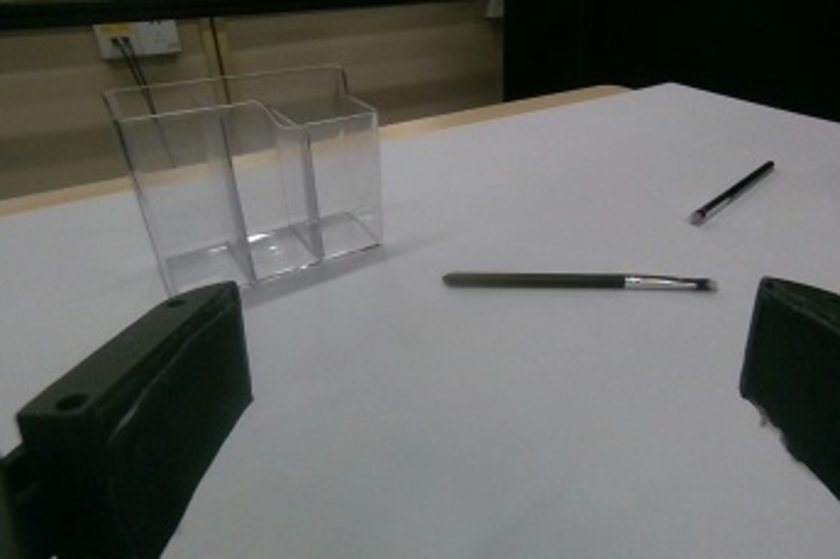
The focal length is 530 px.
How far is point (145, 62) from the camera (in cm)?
130.3
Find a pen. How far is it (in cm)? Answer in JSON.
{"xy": [721, 201], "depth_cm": 39.0}
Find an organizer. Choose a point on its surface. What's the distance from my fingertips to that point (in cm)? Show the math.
Where the fingertips would meet: at (488, 301), depth ≈ 11.4 cm
Organizer: at (252, 150), depth ≈ 26.4 cm
Forward = object depth - fingertip depth = 26.4 - 11.4 = 15.0 cm
Right of the fingertips ≈ -10.5 cm
Down from the fingertips ≈ -6.5 cm
Straight-line distance = √(forward² + right² + down²) = √(15.0² + (-10.5)² + (-6.5)²) = 19.4 cm
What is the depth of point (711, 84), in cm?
119.2
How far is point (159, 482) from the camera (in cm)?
6.5
